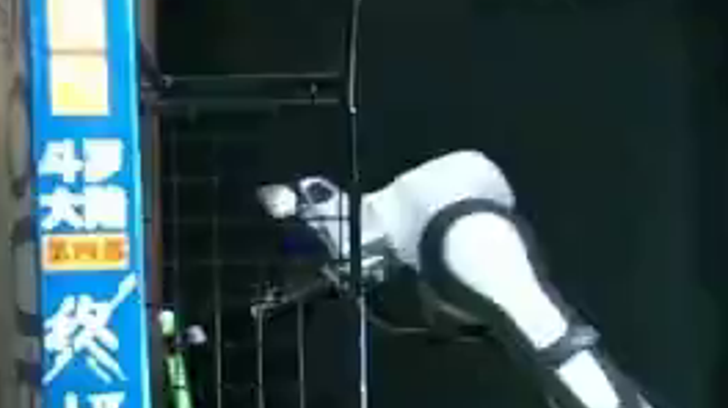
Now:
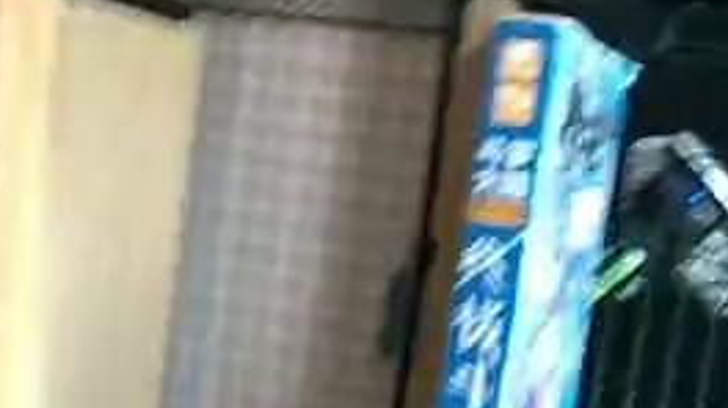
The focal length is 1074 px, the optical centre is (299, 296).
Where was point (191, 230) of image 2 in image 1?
out of view
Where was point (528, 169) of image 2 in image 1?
moved
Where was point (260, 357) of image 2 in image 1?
out of view
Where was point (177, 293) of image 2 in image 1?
out of view
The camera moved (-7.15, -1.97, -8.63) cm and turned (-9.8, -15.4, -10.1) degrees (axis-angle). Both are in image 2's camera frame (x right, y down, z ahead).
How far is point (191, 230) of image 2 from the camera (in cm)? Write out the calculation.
In image 1: out of view, so can't triangulate
Depth ≈ 46.8 cm
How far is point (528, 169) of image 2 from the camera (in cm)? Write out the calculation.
In image 1: it moved, so can't triangulate
Depth ≈ 24.9 cm
